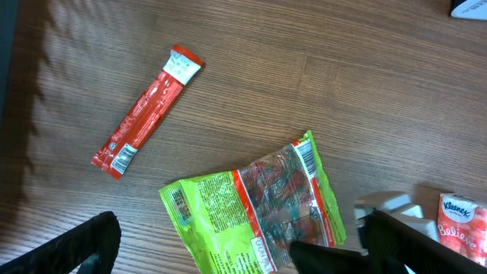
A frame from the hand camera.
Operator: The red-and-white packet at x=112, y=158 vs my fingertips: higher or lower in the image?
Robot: The red-and-white packet at x=112, y=158 is higher in the image.
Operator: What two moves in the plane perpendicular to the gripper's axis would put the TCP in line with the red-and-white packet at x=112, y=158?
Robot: The sideways and vertical offset from the gripper's axis to the red-and-white packet at x=112, y=158 is 136 mm to the left and 59 mm down.
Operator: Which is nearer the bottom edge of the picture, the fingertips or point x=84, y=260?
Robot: Point x=84, y=260 is closer to the bottom edge than the fingertips.
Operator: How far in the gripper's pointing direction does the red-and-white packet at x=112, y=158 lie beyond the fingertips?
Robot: Along the tool axis, the red-and-white packet at x=112, y=158 sits beyond the tool tip by 147 mm.
